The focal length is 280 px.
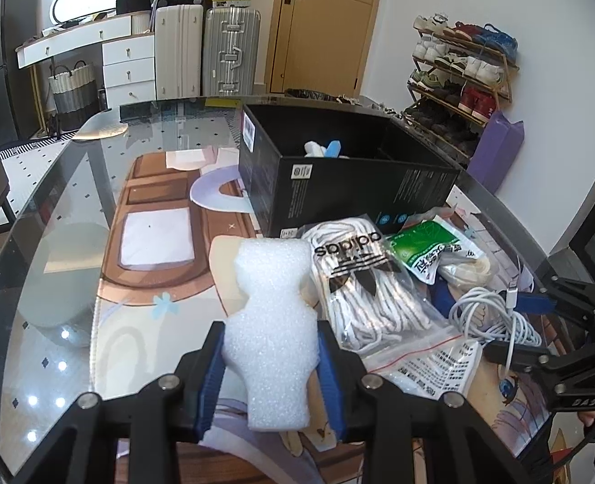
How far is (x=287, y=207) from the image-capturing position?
0.187 m

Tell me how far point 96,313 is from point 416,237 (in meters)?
0.249

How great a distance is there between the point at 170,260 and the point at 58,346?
3.97 inches

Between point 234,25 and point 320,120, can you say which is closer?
point 320,120

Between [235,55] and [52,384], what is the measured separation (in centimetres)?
186.2

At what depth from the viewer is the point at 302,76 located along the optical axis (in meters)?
2.157

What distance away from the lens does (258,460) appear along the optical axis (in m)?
0.102

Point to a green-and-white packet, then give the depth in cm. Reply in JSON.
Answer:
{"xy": [432, 250], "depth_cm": 20.4}

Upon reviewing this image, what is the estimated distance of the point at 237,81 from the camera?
5.177ft

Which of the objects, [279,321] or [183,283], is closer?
[279,321]

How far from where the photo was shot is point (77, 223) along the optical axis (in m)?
0.193

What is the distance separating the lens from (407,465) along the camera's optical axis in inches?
1.79

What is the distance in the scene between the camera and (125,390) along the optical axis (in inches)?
4.36

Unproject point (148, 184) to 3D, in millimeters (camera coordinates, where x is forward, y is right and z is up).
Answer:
(243, -146, 59)

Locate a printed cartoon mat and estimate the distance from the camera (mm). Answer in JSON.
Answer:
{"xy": [154, 245], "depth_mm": 189}

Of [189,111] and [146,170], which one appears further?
[189,111]

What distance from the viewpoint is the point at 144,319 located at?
144mm

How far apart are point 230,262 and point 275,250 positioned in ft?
0.219

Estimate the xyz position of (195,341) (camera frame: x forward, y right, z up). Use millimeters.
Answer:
(143, -57, -56)

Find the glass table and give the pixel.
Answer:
(46, 236)

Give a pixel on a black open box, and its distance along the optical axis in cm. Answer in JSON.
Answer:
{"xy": [346, 182], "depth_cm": 18.8}
